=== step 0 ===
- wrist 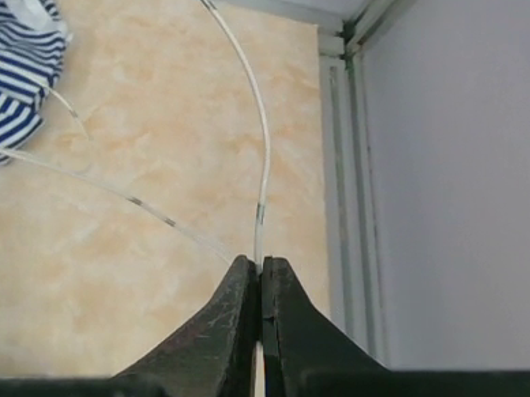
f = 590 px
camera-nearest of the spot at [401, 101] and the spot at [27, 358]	the spot at [27, 358]
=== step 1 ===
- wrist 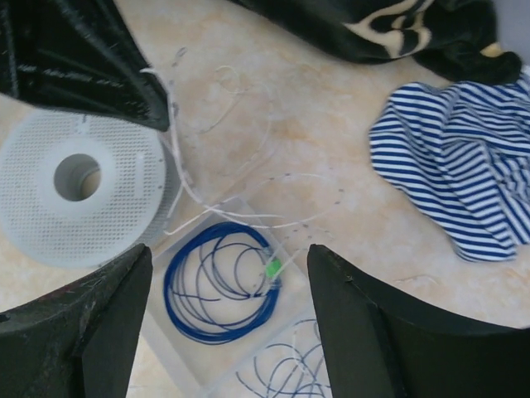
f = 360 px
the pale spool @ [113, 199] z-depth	14.8 inches
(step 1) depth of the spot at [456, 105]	17.3 inches
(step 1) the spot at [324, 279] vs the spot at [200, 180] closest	the spot at [324, 279]
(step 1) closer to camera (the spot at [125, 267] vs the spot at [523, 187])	the spot at [125, 267]
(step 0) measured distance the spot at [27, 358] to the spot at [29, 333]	0.7 inches
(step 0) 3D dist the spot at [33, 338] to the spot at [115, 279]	2.9 inches
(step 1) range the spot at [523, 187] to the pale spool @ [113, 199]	17.6 inches
